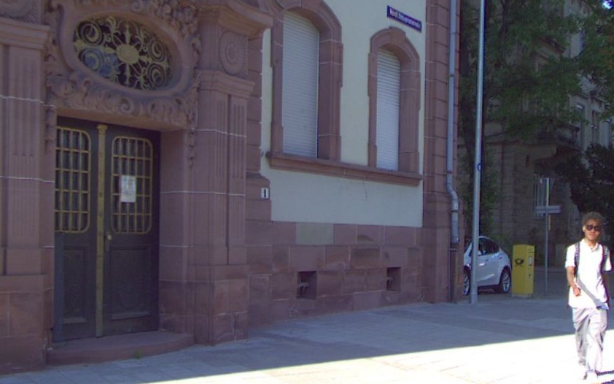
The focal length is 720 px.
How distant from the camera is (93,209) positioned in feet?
26.6

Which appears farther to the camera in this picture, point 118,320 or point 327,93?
point 327,93

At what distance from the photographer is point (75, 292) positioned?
786 centimetres

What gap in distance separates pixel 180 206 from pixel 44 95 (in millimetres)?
2105

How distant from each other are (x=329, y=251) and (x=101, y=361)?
525 centimetres

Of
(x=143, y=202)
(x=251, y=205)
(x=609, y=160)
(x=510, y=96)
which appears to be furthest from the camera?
(x=609, y=160)

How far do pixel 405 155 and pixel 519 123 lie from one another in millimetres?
18678

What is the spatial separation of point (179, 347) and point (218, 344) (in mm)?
539

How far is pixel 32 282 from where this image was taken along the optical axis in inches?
265

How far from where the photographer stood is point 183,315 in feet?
27.9

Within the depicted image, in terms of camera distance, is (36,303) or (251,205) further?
(251,205)

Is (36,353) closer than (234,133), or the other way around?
(36,353)

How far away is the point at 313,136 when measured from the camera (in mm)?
12008

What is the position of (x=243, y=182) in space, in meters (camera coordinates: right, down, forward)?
(-0.88, -0.11, 10.02)

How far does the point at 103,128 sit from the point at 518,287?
13173mm

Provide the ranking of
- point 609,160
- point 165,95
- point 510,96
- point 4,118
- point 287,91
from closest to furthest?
point 4,118 < point 165,95 < point 287,91 < point 510,96 < point 609,160

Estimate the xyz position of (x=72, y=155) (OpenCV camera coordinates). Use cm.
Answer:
(-257, -37, 791)

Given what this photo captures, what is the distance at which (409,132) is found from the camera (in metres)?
14.1

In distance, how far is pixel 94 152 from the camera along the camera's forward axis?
811 cm

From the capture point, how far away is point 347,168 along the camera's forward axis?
12.2 meters

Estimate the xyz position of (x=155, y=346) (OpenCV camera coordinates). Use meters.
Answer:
(-1.65, 1.62, 7.76)

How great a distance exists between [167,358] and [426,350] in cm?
313

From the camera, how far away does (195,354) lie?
7765 millimetres
